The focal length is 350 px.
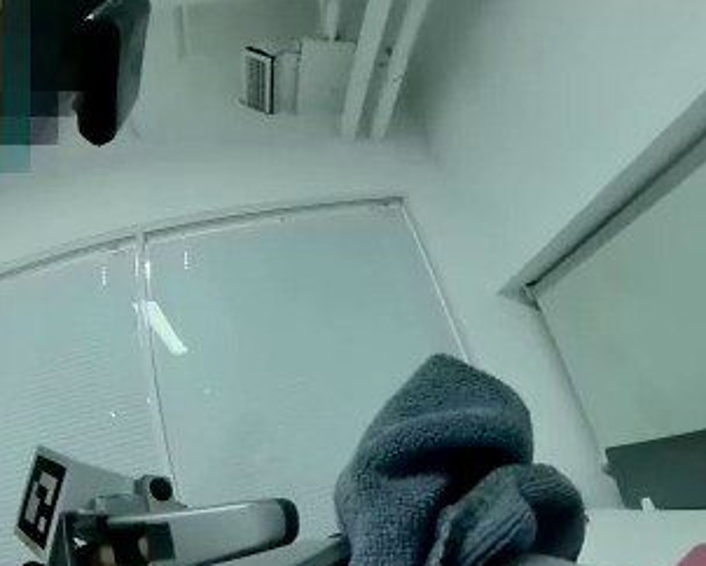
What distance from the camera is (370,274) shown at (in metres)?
1.58

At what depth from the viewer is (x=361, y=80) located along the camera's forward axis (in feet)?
5.68

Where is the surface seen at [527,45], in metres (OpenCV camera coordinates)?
(0.627, -0.953, 1.210)

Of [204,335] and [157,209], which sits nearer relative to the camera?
[204,335]

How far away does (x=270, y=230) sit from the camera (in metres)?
1.63

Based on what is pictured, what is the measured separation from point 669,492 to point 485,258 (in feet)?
4.22

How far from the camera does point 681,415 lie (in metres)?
0.85

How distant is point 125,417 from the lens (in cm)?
115.6

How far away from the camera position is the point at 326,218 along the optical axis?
170.3 cm

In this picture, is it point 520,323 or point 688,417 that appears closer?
point 688,417

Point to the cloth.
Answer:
(443, 520)

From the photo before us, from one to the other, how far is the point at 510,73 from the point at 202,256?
1.48m

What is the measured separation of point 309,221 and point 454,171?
2.652ft

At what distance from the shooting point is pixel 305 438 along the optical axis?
1.20 m

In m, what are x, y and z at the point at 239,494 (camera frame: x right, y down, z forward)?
(-0.415, 0.707, 1.072)

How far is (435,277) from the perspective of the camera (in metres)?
1.61

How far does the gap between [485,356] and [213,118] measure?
76.25 inches

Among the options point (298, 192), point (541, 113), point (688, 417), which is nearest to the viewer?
point (688, 417)
